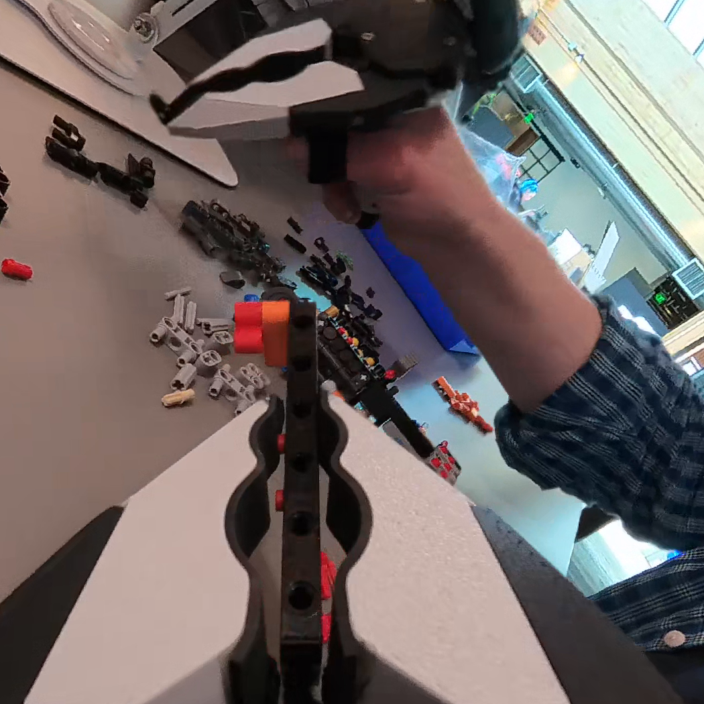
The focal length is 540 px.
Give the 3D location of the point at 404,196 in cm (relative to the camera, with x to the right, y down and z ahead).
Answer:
(2.8, -8.7, 35.4)

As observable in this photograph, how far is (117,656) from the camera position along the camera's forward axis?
2.36 inches

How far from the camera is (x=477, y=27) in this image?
12.62 inches

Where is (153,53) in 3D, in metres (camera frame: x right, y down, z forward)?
(-0.177, -0.249, 0.516)

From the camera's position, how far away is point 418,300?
68.2 cm

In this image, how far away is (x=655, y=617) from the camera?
1.268 ft

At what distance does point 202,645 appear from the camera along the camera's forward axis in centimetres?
6.2

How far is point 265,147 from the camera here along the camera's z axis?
0.622 metres

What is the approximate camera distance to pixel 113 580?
0.235 feet

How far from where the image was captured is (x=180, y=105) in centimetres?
30.5

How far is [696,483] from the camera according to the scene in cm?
42.4
